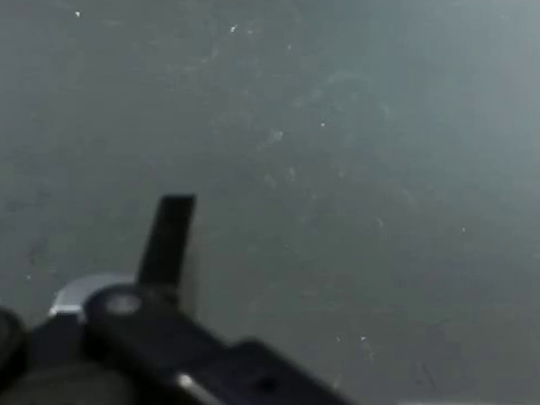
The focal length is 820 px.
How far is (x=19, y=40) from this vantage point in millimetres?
516

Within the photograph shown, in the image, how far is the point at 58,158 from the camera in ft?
1.763

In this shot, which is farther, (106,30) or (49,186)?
(49,186)

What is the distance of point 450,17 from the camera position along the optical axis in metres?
0.492

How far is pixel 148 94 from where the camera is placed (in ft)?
1.707

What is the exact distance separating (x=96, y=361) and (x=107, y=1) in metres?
0.426

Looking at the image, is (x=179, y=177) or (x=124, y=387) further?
(x=179, y=177)

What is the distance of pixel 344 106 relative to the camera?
1.683 ft

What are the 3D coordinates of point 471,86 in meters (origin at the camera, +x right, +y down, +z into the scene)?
(0.124, -0.072, 0.503)

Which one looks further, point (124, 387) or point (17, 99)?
point (17, 99)

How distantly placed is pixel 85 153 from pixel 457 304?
26.3 cm

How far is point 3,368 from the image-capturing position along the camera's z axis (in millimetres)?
103

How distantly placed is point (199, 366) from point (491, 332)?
0.482 m

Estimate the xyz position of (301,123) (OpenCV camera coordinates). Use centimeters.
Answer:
(2.0, -5.0, 51.8)

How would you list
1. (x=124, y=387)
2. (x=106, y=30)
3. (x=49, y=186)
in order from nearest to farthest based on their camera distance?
(x=124, y=387) → (x=106, y=30) → (x=49, y=186)

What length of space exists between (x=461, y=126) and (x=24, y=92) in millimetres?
280

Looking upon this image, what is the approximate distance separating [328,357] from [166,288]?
450mm

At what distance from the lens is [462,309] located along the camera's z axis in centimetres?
54.6

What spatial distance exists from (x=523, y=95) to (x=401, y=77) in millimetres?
75

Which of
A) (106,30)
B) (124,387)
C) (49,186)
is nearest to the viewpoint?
(124,387)

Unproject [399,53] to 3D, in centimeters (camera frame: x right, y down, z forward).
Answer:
(8.0, -9.2, 50.1)

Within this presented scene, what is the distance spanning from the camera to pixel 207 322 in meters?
0.562

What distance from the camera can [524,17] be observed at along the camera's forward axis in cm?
48.9
